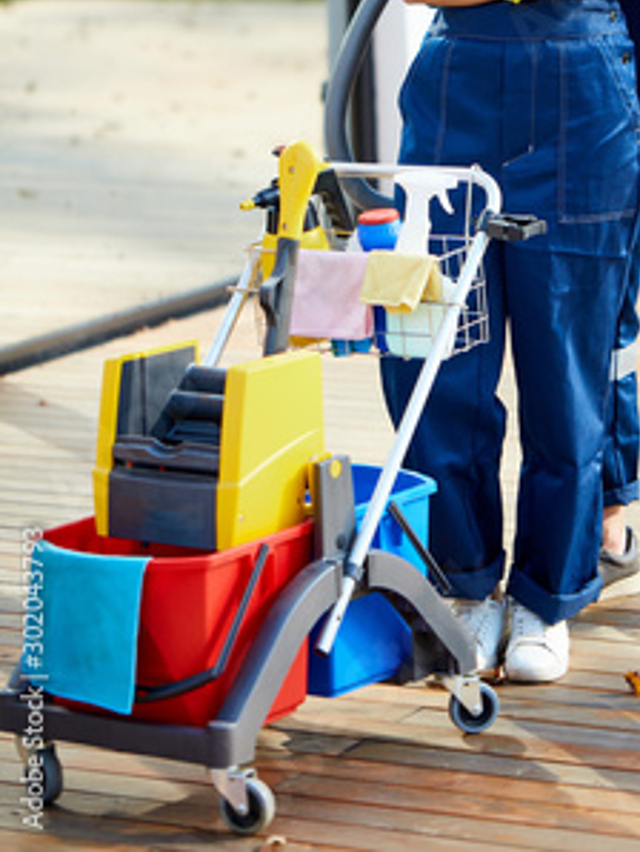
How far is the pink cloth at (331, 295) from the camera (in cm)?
603.5
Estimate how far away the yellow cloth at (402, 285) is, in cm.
588.7
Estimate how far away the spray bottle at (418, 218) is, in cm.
603.5
